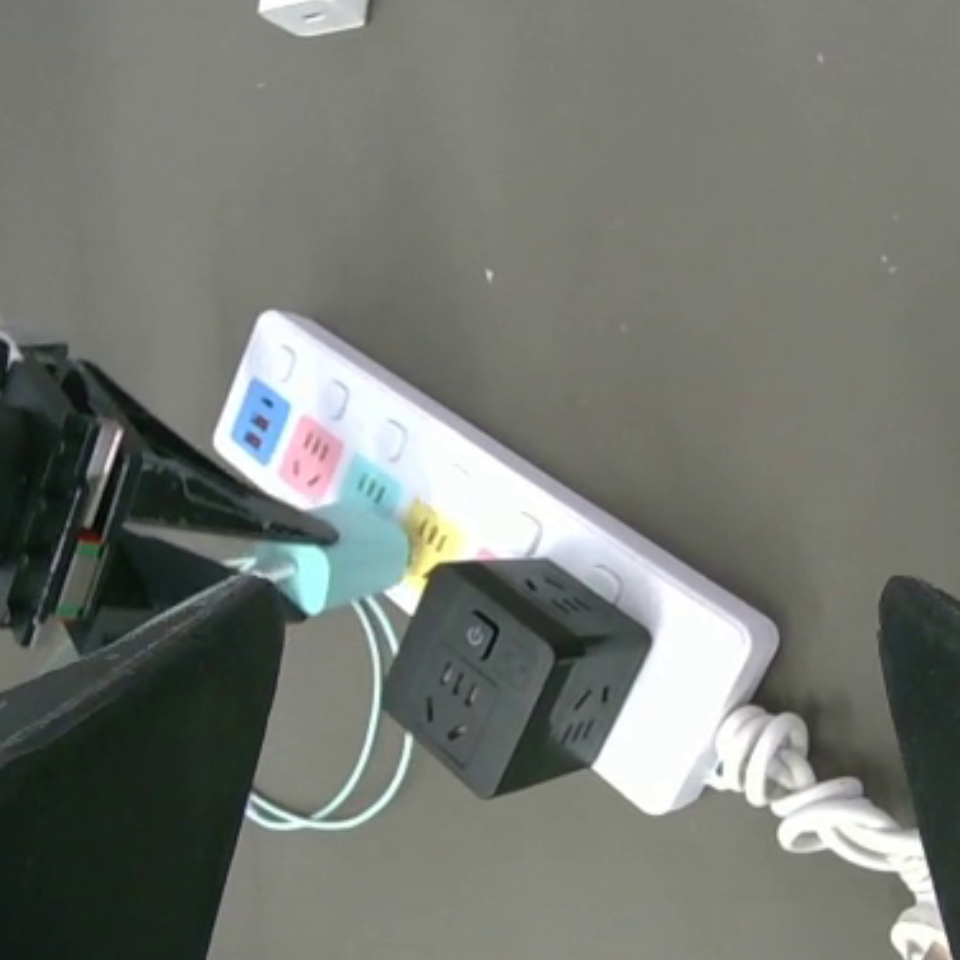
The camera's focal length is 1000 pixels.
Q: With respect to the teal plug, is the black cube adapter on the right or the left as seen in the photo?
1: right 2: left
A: 1
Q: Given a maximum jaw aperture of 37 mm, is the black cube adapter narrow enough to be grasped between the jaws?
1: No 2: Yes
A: 1
